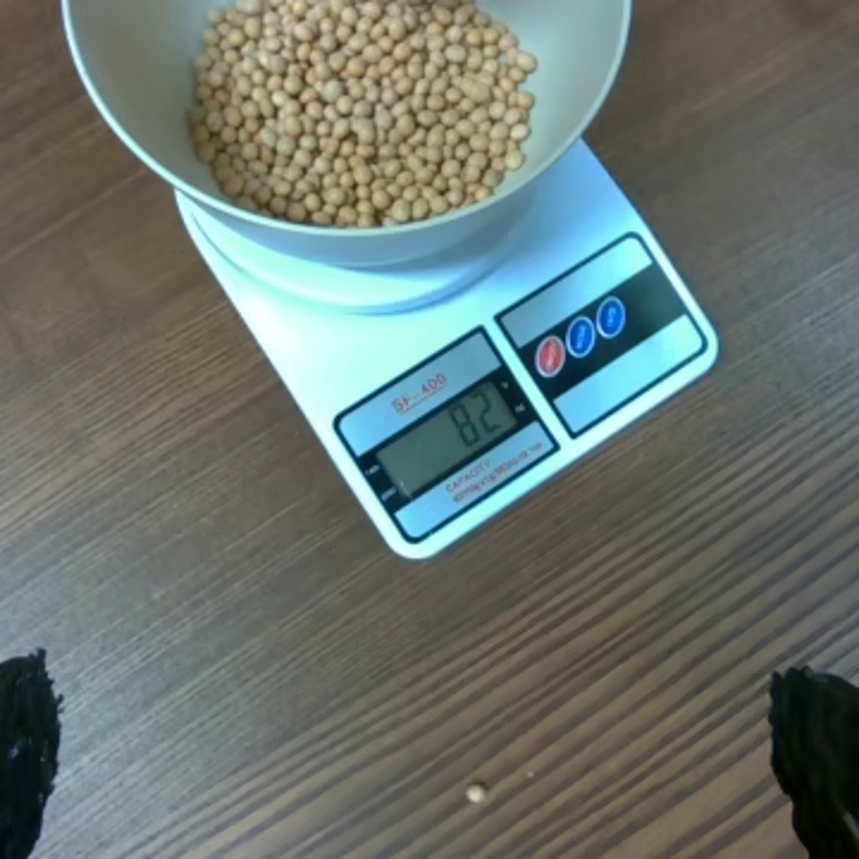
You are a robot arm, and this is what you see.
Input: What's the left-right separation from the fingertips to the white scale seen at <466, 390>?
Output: Right: 1.2 centimeters.
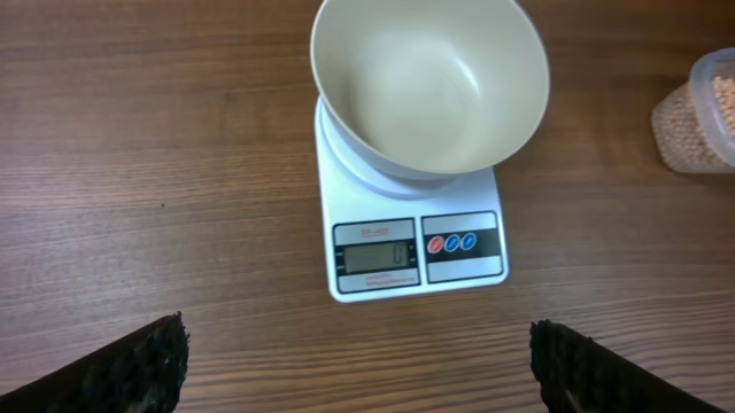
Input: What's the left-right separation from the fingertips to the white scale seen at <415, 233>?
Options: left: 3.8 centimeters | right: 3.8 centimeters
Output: right: 3.8 centimeters
